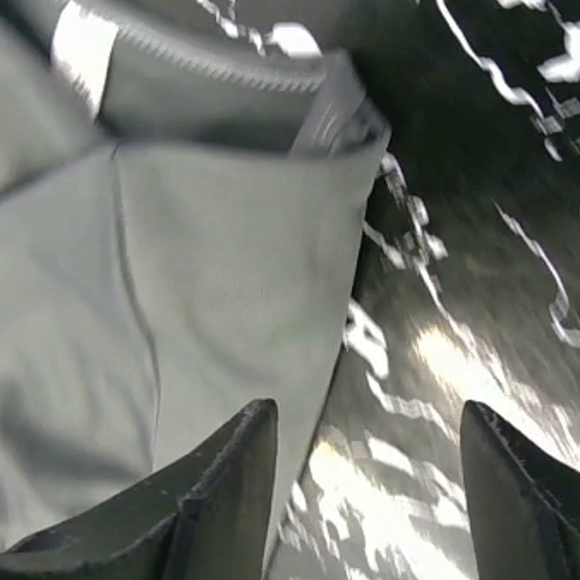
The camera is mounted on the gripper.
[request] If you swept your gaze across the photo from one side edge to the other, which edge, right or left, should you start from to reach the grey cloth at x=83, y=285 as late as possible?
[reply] Right.
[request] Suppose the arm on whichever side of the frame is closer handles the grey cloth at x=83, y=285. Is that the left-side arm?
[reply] Yes.
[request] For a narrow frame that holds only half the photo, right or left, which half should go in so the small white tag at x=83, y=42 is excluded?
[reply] Right.
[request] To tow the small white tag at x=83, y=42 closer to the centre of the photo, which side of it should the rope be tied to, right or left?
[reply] Right.
